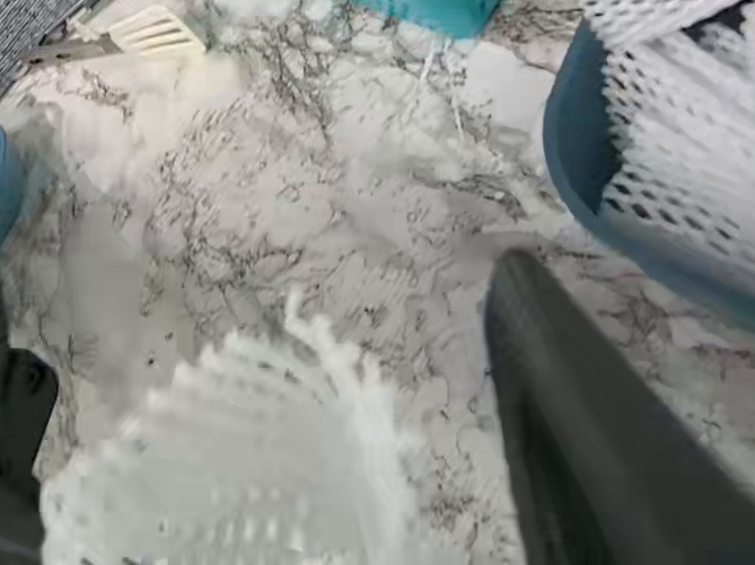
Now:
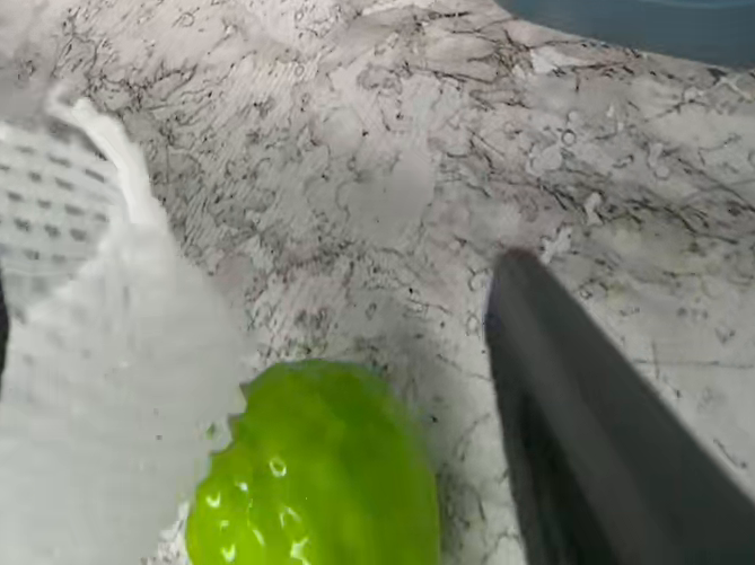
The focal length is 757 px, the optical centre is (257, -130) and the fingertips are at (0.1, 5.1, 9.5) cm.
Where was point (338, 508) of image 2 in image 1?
out of view
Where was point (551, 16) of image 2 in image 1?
[697, 298]
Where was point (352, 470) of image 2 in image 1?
out of view
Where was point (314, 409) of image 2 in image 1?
out of view
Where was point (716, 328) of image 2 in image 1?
out of view
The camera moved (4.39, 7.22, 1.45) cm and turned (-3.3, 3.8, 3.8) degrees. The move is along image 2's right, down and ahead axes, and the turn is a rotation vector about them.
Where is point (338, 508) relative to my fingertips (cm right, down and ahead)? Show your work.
Same point in image 1: out of view, so can't triangulate
Depth ≈ 20.8 cm
Right of the camera ≈ 2.3 cm
Down from the camera ≈ 16.4 cm
From the fingertips = (right, down, depth) - fingertips = (2.3, 16.4, 20.8) - (0.1, 5.1, 9.5) = (2.2, 11.3, 11.3) cm
Between the fingers? no
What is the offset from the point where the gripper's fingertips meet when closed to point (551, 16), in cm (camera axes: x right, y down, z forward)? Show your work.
Same point in image 1: (697, 298)
Lens distortion: small, but non-square pixels can throw off triangulation
Depth ≈ 29.5 cm
Right of the camera ≈ 11.5 cm
Down from the camera ≈ 5.3 cm
From the fingertips = (right, down, depth) - fingertips = (11.5, 5.3, 29.5) - (0.1, 5.1, 9.5) = (11.4, 0.2, 20.0) cm
Between the fingers? no
